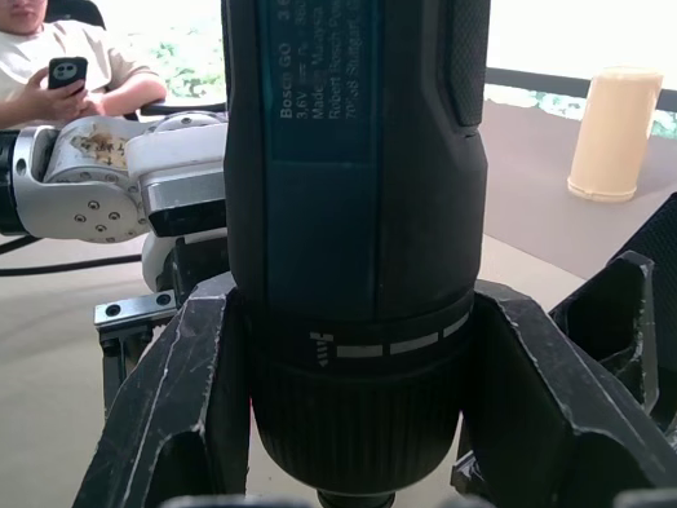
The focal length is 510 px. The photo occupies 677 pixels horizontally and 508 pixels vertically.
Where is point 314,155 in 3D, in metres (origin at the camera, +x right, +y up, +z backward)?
(-0.003, 0.013, -0.065)

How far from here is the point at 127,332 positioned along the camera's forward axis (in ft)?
0.580

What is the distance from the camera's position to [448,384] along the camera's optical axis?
79 millimetres

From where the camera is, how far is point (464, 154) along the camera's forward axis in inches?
2.66

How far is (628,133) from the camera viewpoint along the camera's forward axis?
0.440m

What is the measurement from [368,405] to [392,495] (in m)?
0.028

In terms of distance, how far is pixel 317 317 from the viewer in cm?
7.1

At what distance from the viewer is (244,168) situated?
69 millimetres

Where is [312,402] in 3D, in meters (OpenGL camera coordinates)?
(-0.004, -0.022, -0.077)

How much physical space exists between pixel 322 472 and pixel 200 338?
32 millimetres

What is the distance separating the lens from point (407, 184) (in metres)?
0.065

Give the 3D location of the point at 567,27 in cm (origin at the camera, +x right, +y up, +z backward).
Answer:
(37.8, 37.2, -81.8)

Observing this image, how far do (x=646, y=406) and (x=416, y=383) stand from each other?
8.3cm

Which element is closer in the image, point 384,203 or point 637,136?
point 384,203

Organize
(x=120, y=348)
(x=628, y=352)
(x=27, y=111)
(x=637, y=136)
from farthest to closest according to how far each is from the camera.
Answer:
(x=27, y=111) > (x=637, y=136) > (x=120, y=348) > (x=628, y=352)

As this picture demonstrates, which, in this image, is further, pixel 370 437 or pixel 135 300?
pixel 135 300

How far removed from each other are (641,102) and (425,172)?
455mm

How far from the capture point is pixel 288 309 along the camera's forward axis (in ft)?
0.236

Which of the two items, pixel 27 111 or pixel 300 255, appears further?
pixel 27 111

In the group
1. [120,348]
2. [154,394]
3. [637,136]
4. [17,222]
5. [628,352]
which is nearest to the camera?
[154,394]

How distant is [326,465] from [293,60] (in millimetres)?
62

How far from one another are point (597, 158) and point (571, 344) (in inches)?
17.68

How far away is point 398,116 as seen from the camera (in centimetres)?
6.3
